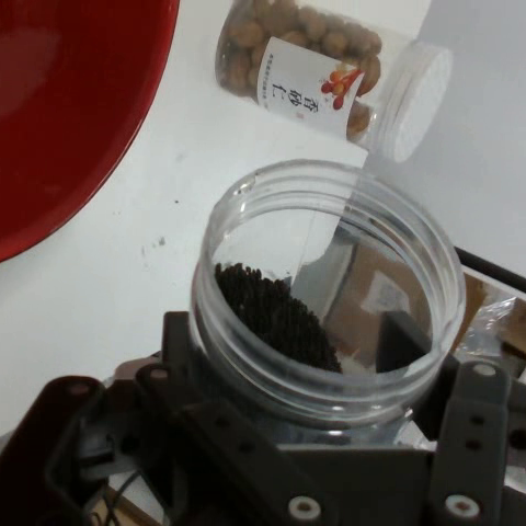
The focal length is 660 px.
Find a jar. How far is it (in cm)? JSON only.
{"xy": [362, 82], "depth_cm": 34.9}
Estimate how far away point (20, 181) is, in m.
0.243
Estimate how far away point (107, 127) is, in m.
0.251
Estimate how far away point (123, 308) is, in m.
0.441
